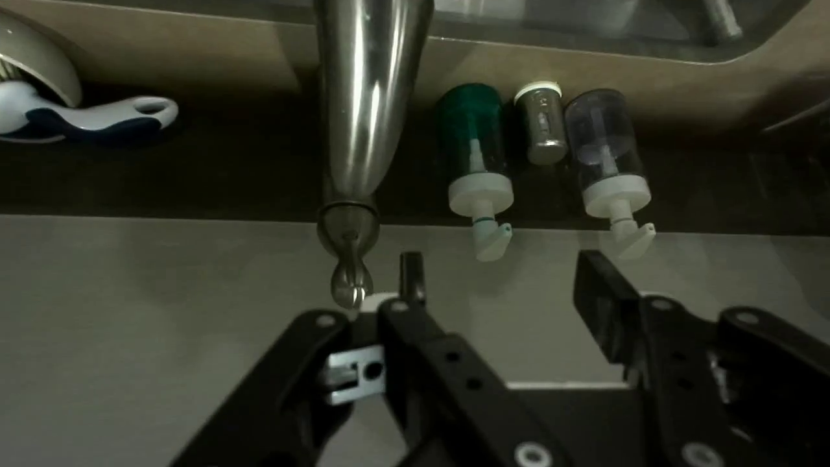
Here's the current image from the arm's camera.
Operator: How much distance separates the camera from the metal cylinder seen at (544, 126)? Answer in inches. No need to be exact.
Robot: 18 inches
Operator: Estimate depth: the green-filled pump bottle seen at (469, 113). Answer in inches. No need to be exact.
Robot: 18 inches
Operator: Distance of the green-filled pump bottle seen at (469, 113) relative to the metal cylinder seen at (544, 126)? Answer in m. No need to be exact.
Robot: 0.07 meters
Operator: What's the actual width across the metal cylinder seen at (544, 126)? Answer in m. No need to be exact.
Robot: 0.04 meters
